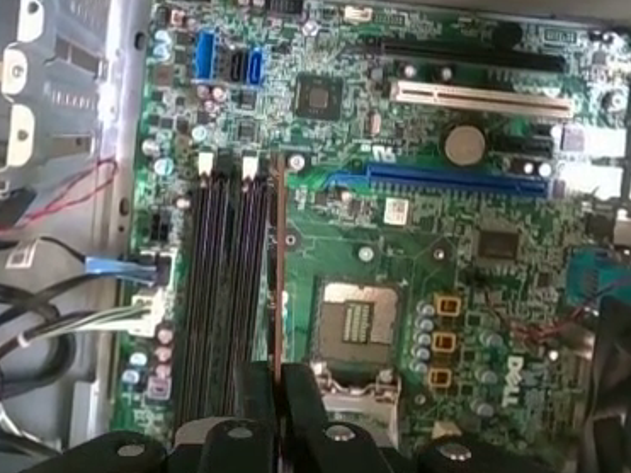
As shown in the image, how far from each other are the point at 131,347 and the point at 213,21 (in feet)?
0.552

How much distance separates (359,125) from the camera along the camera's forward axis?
13.31 inches

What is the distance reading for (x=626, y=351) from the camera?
0.297m

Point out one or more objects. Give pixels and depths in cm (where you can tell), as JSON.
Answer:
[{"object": "green motherboard", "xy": [395, 213], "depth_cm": 34.7}, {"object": "ram", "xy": [278, 273]}, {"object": "round coin battery", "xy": [465, 142], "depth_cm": 34.1}, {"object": "open processor socket", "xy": [363, 315], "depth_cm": 35.4}]

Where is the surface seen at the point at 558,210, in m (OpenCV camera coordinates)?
(0.123, -0.014, 0.360)

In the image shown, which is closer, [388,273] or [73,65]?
[73,65]

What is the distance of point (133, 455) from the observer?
0.105 metres

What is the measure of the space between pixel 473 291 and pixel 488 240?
0.028 m

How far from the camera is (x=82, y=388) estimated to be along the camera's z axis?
344 millimetres

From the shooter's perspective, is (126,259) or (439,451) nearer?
(439,451)

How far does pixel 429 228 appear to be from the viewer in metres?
0.352

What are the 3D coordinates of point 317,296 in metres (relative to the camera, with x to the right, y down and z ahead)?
(0.000, 0.030, 0.349)

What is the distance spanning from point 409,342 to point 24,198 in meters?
0.204

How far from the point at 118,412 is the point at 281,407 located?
0.735ft

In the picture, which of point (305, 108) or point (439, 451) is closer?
point (439, 451)

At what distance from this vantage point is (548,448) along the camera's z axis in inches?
14.86

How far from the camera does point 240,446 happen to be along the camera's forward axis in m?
0.111

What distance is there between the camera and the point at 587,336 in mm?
364
